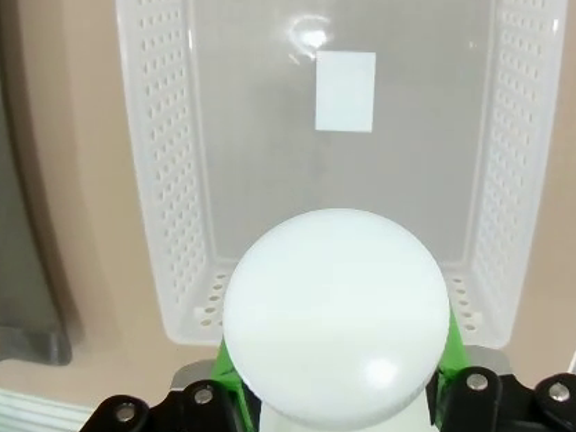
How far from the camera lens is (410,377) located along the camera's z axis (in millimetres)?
108

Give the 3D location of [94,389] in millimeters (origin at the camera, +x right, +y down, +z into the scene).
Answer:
(-194, 172, 455)

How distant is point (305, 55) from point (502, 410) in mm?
239

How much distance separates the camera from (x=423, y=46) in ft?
0.91

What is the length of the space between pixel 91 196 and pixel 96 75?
0.296 feet

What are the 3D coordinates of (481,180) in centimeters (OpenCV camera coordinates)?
(12.6, -2.3, 30.9)

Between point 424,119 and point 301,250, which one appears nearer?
point 301,250

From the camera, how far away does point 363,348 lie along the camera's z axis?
110mm

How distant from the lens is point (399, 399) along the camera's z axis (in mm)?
108

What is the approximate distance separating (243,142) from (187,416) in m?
0.24

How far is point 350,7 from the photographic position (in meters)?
0.27

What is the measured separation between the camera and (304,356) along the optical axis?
11.0cm

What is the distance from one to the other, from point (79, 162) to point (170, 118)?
10.6cm

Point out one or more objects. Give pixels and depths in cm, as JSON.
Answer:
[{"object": "white label", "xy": [347, 91], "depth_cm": 29.7}, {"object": "basket", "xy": [162, 141], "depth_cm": 26.7}]

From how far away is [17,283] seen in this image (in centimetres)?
39.5

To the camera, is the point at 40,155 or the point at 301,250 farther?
the point at 40,155

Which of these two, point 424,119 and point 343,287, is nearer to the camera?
point 343,287

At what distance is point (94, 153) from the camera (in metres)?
0.34
